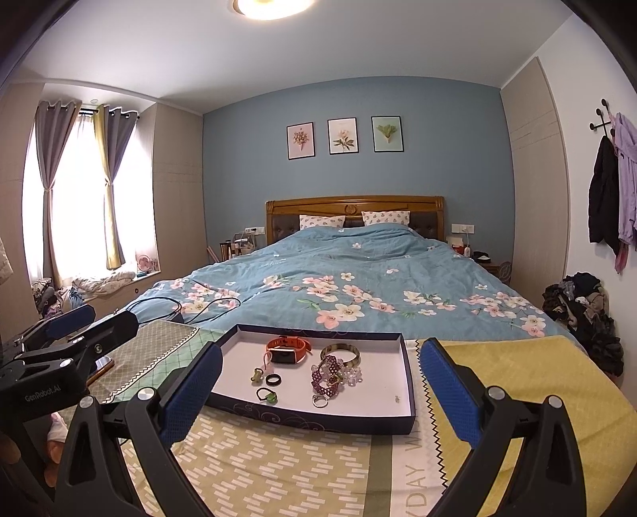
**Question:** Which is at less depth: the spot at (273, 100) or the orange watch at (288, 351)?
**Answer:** the orange watch at (288, 351)

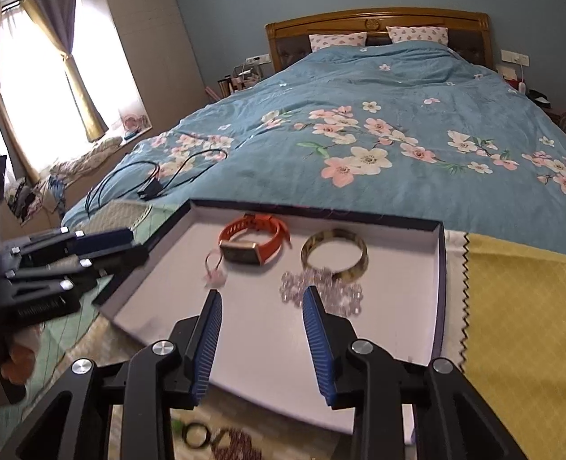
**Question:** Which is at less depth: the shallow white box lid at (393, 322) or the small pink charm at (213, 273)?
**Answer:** the shallow white box lid

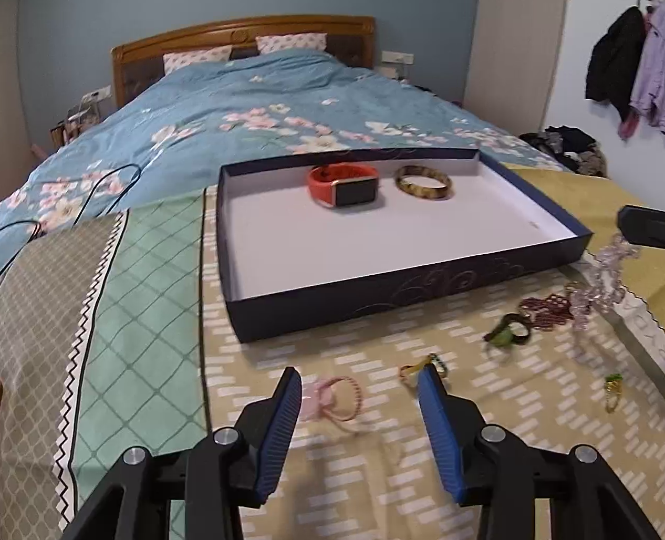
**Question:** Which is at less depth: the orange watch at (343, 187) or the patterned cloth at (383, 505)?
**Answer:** the patterned cloth

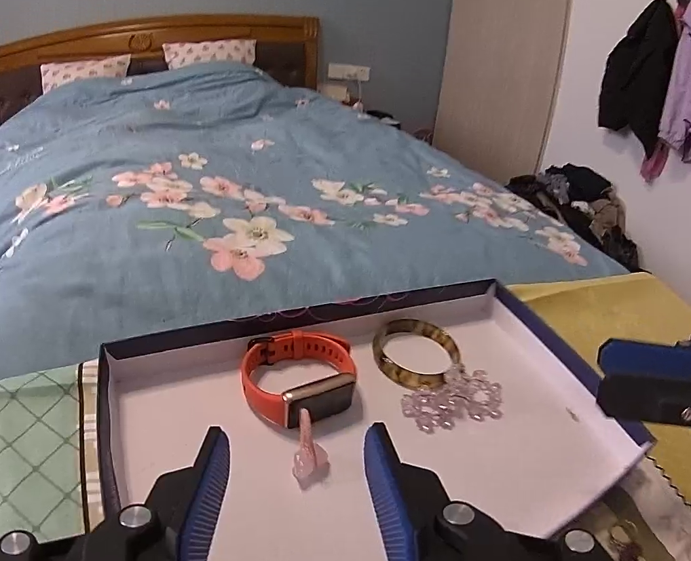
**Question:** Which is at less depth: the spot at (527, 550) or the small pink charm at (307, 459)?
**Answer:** the spot at (527, 550)

